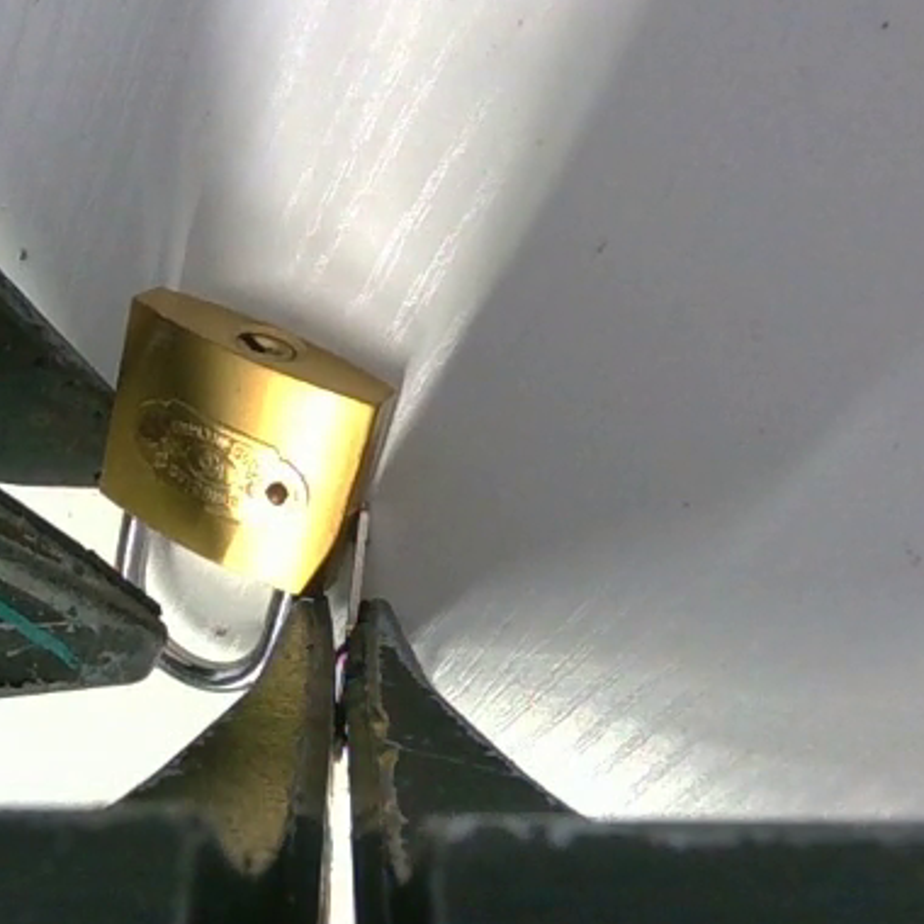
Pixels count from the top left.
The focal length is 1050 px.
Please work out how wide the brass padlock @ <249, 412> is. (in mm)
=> I'd say 36 mm.
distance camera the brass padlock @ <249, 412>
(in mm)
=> It's 133 mm away.
